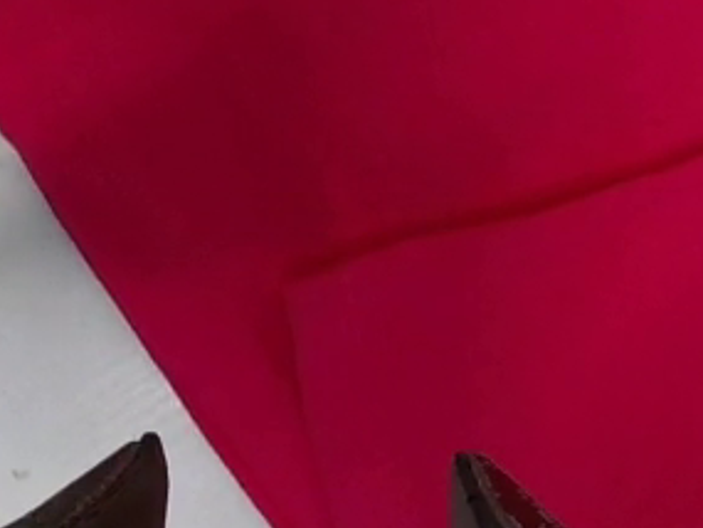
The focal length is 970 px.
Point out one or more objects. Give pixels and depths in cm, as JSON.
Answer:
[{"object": "red cloth", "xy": [595, 55], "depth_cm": 21.2}]

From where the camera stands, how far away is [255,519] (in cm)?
23.2

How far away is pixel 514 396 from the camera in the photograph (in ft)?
0.752

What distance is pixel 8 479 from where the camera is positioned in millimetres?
218

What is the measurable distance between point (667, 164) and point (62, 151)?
132 millimetres

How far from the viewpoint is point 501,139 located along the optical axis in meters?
0.214

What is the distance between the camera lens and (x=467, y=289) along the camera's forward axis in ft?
0.721

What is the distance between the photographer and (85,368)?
214 mm

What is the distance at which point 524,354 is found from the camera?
0.744ft

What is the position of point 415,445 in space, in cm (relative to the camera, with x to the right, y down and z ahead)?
(1.5, 4.4, 22.9)

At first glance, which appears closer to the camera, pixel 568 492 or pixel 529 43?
pixel 529 43

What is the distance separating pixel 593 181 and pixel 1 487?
152 mm

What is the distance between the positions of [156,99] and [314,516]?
10.5 centimetres

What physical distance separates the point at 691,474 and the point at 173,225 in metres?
0.143

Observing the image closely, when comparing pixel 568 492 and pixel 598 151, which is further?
pixel 568 492

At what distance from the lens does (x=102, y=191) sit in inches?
8.00

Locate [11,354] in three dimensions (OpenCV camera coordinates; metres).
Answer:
(-0.075, 0.020, 0.210)
